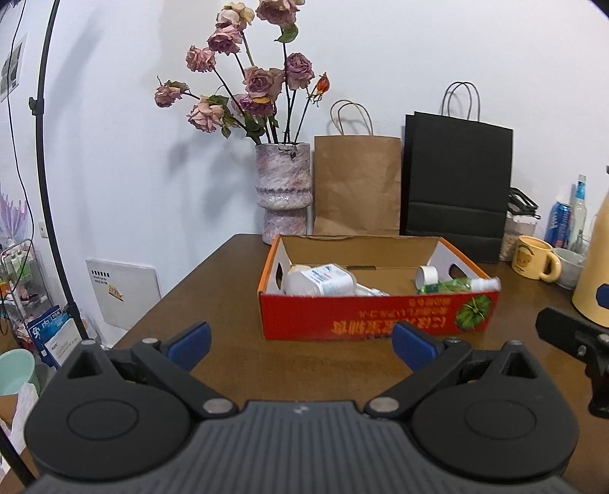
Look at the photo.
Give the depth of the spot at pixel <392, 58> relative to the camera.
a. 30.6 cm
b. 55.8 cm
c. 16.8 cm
b. 55.8 cm
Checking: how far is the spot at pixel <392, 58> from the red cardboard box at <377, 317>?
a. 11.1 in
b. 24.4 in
b. 24.4 in
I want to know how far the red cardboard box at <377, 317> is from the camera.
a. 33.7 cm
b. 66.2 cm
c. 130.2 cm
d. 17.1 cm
a. 33.7 cm
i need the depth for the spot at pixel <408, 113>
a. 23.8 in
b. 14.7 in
a. 23.8 in
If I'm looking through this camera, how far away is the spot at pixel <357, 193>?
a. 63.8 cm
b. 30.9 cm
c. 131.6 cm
a. 63.8 cm
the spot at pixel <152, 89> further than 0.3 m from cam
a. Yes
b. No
a. Yes
